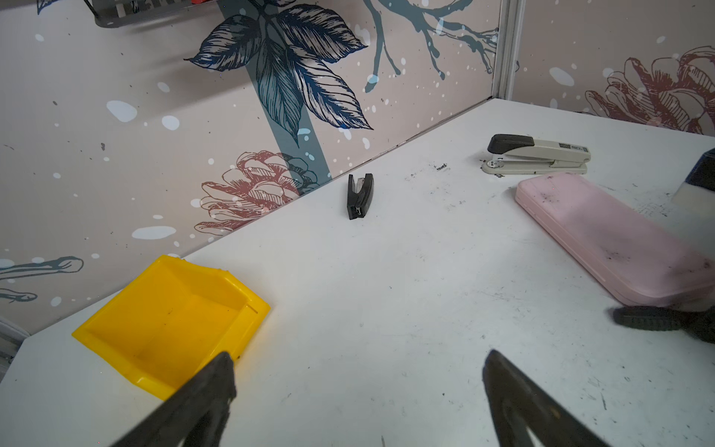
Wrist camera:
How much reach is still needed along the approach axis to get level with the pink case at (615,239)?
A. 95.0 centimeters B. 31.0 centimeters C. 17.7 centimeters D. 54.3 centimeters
C.
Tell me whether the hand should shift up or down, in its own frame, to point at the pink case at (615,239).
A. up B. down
B.
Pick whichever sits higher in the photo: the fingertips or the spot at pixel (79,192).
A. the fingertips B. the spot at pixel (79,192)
B.
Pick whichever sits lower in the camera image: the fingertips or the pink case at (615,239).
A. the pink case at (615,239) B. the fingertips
B.
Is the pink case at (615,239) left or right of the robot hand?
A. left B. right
B.
